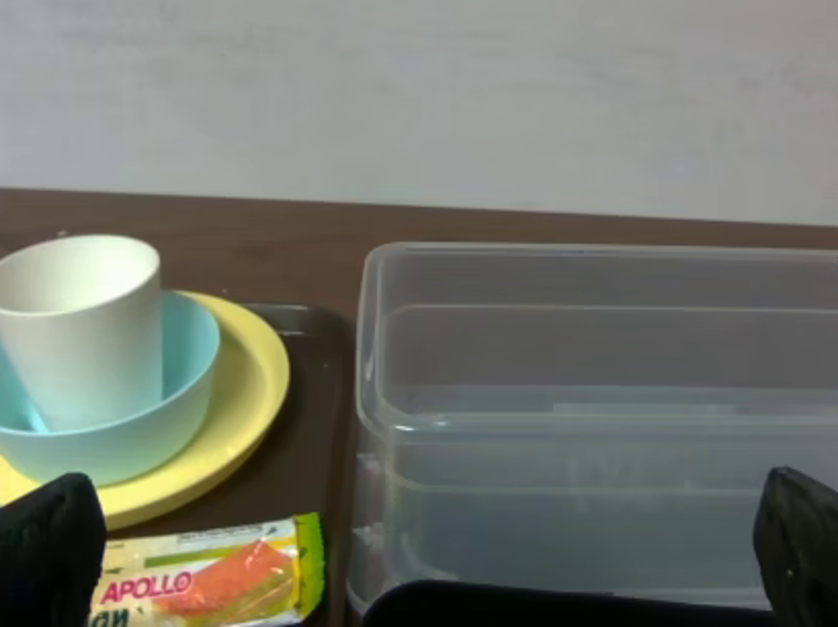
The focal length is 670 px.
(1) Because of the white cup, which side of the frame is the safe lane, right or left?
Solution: right
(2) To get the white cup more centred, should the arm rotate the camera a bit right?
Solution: no
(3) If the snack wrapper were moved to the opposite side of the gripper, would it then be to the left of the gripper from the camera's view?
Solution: no
